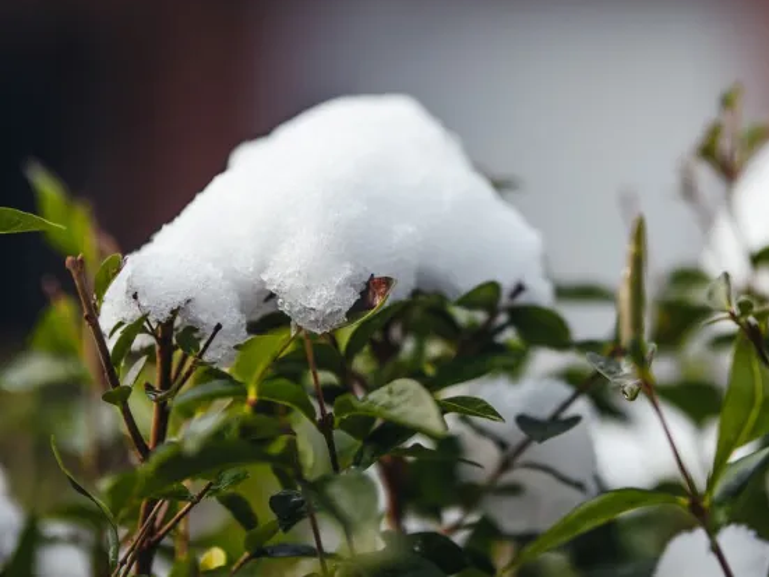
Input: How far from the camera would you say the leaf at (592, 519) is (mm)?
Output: 400 millimeters
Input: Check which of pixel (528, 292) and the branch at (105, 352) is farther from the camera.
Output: Pixel (528, 292)
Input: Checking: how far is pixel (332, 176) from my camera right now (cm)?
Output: 45.6 centimeters
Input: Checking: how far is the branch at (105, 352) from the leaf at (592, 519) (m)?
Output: 0.131 meters
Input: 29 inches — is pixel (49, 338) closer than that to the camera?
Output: Yep
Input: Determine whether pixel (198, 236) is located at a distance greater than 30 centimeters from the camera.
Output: Yep
